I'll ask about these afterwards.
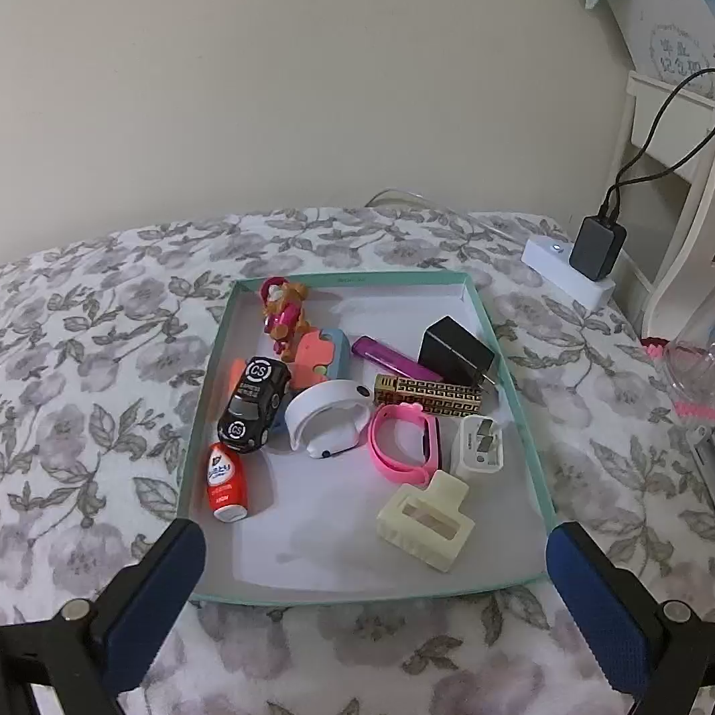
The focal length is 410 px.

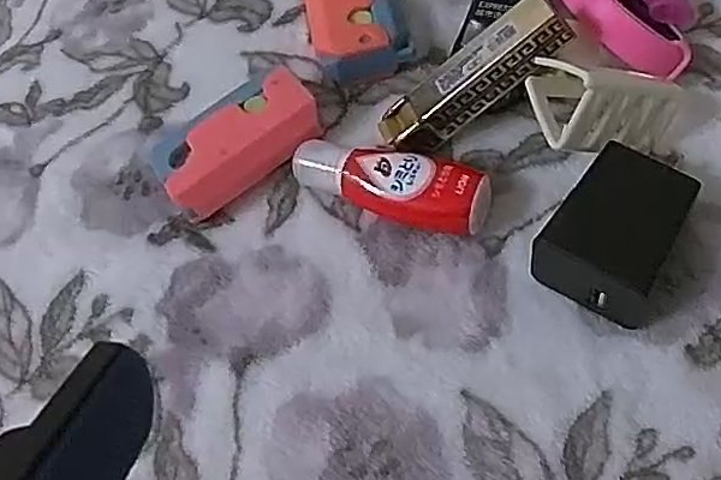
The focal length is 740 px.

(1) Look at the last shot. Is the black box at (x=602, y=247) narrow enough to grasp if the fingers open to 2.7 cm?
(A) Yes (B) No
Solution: (B)
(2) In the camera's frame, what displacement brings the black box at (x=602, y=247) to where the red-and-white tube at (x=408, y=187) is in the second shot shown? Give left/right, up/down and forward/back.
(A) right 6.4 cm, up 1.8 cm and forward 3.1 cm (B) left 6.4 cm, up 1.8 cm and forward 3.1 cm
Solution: (B)
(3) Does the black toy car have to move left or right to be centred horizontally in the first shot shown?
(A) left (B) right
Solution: (B)
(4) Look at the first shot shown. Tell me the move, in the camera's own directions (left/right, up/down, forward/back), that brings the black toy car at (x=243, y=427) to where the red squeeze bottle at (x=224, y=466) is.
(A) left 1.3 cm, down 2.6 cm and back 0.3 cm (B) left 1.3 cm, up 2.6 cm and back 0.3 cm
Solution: (A)
